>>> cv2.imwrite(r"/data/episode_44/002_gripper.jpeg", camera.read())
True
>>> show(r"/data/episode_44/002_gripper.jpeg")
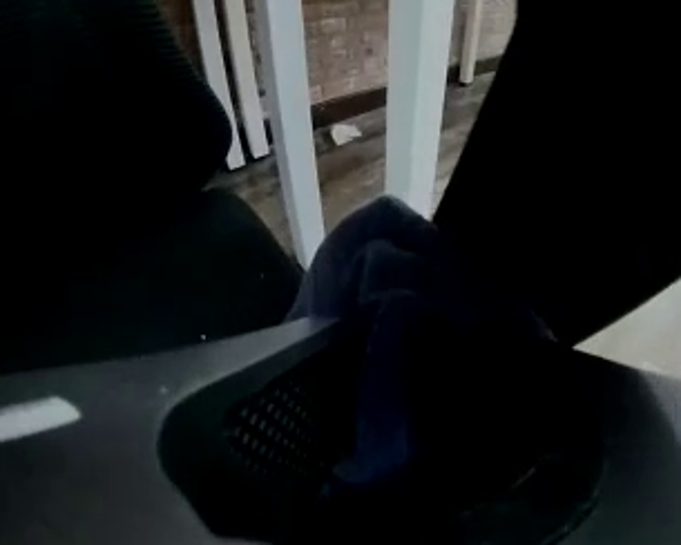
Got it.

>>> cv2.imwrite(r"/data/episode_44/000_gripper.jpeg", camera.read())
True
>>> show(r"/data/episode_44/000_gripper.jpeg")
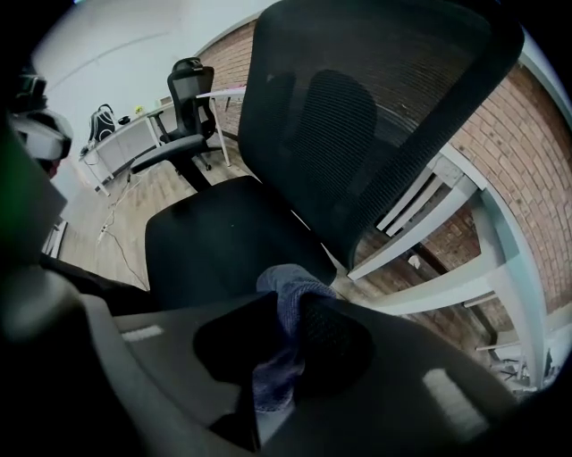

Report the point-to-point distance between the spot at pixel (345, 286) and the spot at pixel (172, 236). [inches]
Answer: 33.1 inches
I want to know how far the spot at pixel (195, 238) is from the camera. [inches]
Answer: Its depth is about 13.1 inches.
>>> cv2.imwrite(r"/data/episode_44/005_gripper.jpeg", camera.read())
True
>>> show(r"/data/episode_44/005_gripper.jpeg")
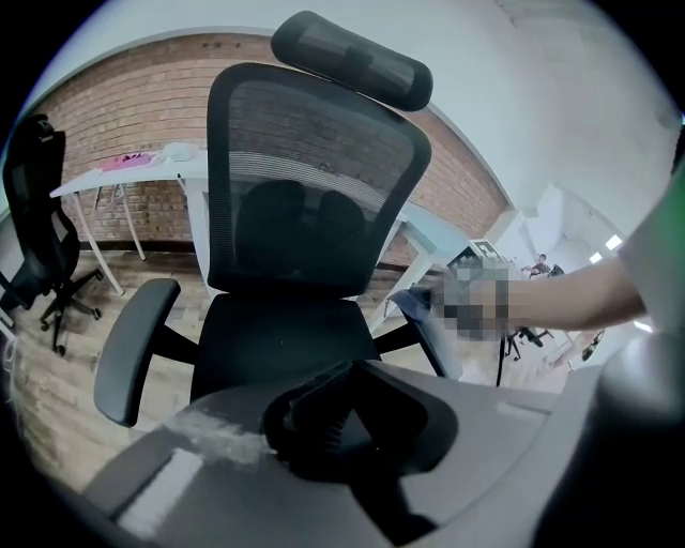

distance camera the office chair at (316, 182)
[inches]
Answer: It's about 12.1 inches away.
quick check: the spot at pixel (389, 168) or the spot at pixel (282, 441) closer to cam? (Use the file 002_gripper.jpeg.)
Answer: I'd say the spot at pixel (282, 441).
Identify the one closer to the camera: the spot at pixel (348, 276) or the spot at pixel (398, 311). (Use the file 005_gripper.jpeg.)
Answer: The spot at pixel (348, 276) is the nearer one.
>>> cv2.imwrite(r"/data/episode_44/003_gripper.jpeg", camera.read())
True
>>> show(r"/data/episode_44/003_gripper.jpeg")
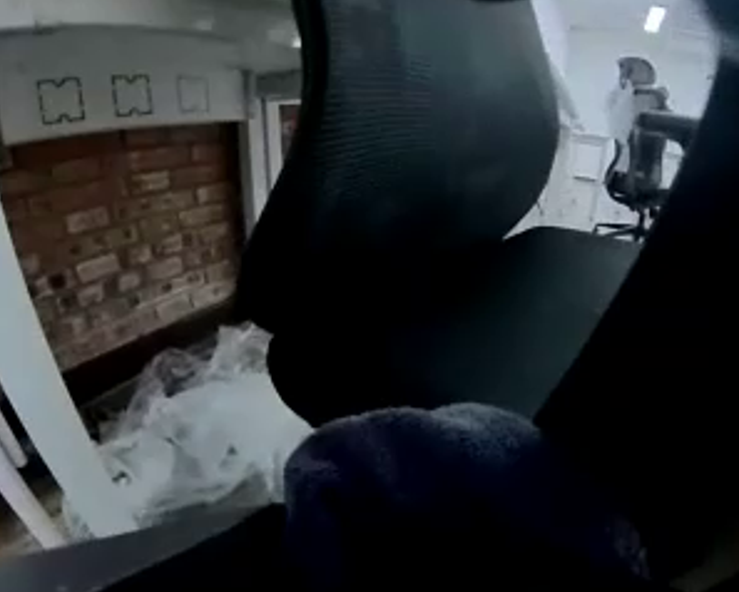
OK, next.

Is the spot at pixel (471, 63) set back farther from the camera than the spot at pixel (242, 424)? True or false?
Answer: False
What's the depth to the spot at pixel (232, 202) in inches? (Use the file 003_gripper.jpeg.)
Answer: 41.2 inches or so.
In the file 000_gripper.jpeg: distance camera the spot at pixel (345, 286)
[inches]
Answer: It's about 28.5 inches away.
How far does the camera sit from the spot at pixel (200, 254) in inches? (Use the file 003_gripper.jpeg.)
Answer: The camera is 39.1 inches from the spot at pixel (200, 254).
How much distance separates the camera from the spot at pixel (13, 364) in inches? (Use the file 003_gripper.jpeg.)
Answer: It's 8.8 inches away.
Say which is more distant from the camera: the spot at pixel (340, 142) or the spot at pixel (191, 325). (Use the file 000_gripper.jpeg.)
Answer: The spot at pixel (340, 142), it's more distant.
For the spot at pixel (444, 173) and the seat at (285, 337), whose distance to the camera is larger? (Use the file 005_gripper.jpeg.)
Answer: I'd go with the spot at pixel (444, 173).
